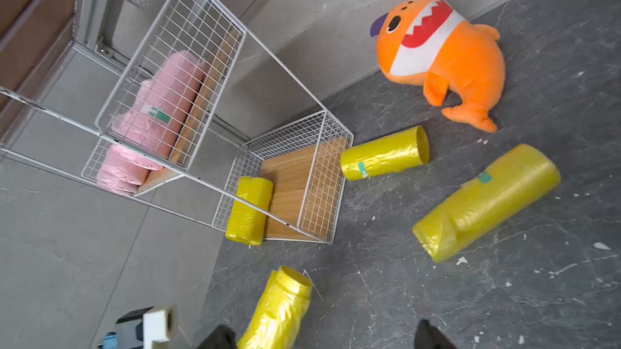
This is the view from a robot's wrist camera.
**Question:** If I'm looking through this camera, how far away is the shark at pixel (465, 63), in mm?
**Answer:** Roughly 314 mm.

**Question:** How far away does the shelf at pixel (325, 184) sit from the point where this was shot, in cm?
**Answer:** 46.8 cm or so.

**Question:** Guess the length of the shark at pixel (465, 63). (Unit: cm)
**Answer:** 19.1 cm.

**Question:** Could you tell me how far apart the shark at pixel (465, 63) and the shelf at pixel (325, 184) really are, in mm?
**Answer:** Just about 270 mm.

